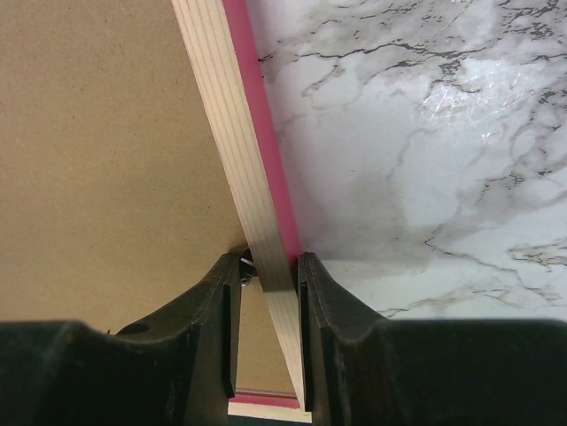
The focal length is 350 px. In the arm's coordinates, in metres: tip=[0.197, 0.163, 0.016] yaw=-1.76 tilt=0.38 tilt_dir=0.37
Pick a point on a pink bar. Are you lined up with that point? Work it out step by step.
Pink bar: at (264, 142)
Going straight down, the gripper lands at: (271, 260)
Offset right in the picture ≈ -0.001 m
Offset up in the picture ≈ 0.053 m
Picture right, in the arm's axes = (cos(yaw), sin(yaw)) = (cos(-1.76), sin(-1.76)) = (-0.188, -0.982)
Picture up, in the arm's axes = (-sin(yaw), cos(yaw)) = (0.982, -0.188)
Move = offset right · picture right + offset up · picture up = -0.001 · (-0.188, -0.982) + 0.053 · (0.982, -0.188) = (0.052, -0.009) m
Target = tip + move = (0.197, 0.163) + (0.052, -0.009) = (0.249, 0.154) m
Distance to move = √(0.052² + (-0.009)²) = 0.053 m
Lined up (within 0.02 m)? 0.053 ≥ 0.02, so no
